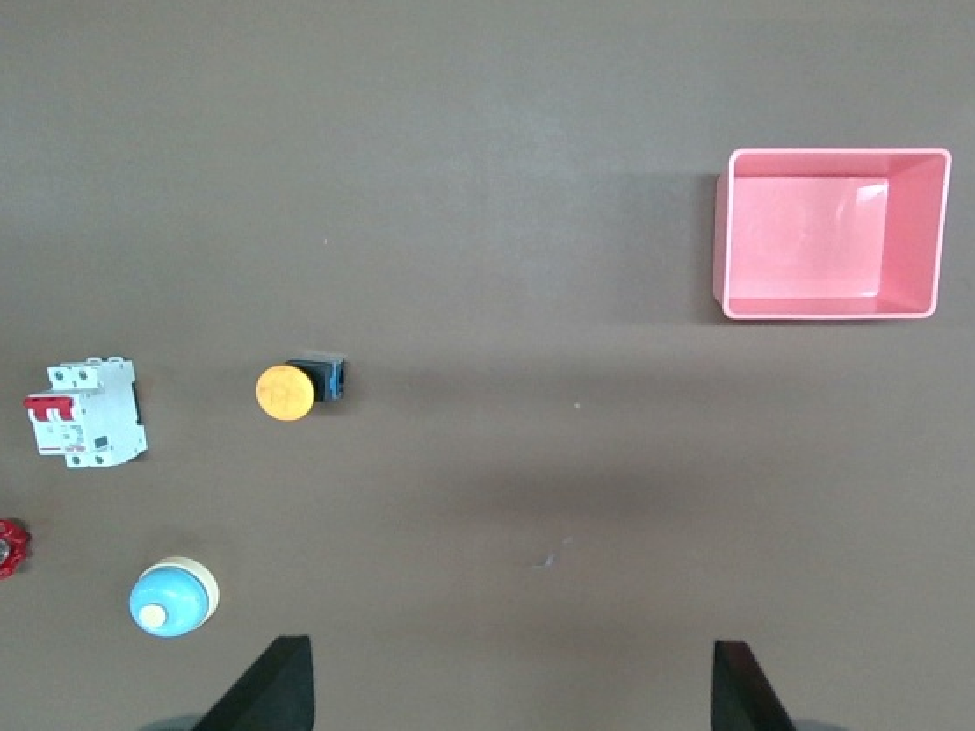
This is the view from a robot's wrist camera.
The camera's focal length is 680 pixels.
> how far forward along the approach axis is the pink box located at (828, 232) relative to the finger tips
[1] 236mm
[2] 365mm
[2] 365mm
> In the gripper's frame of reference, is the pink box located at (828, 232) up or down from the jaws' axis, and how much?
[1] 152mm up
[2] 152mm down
[1] 152mm up
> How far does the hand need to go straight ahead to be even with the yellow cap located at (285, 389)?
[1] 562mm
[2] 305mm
[2] 305mm
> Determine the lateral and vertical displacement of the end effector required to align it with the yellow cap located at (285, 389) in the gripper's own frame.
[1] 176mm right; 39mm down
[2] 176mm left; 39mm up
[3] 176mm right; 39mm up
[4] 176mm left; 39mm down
[2] 176mm left; 39mm up
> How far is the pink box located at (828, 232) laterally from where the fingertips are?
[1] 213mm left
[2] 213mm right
[2] 213mm right
